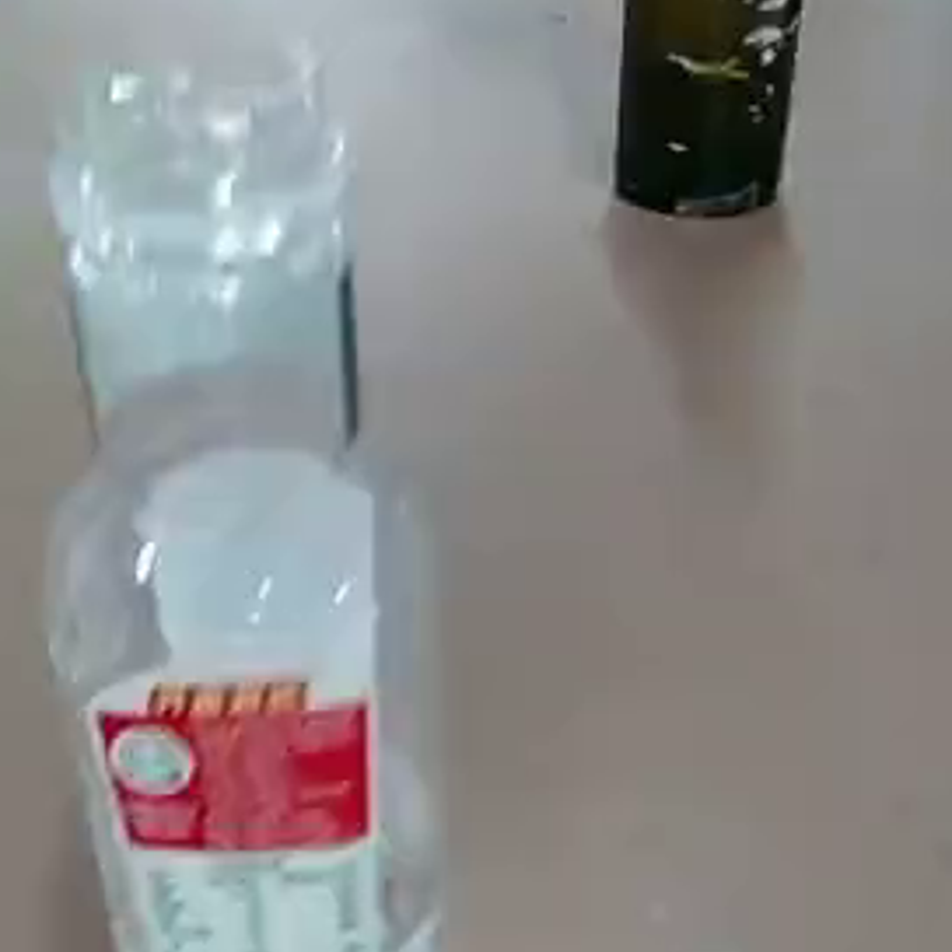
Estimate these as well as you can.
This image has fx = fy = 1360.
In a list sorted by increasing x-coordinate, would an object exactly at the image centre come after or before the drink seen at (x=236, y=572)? After.
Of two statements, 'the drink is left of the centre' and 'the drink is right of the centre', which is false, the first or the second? The second.
